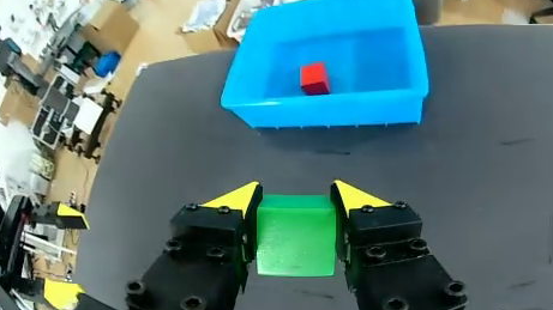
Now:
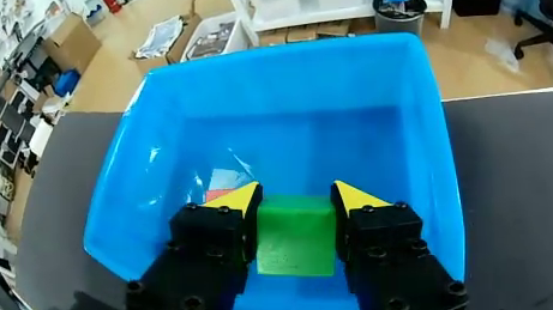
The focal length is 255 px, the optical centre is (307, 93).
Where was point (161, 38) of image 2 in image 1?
[206, 14]
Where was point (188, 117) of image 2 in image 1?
[278, 42]
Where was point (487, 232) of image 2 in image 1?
[458, 90]
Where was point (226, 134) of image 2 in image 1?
[305, 48]
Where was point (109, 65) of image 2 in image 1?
[149, 44]
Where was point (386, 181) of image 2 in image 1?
[398, 62]
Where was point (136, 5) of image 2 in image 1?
out of view
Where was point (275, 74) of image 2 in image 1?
[337, 9]
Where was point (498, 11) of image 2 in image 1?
out of view
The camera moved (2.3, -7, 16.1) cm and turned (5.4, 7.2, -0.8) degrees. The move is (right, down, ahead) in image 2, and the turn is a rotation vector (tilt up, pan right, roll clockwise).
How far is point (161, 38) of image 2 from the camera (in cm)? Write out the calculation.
In image 1: (206, 14)
Lens distortion: too large to triangulate
Depth by eye ≈ 134.8 cm
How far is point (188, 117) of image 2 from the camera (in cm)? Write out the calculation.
In image 1: (278, 42)
Lens distortion: too large to triangulate
Depth by eye ≈ 23.4 cm
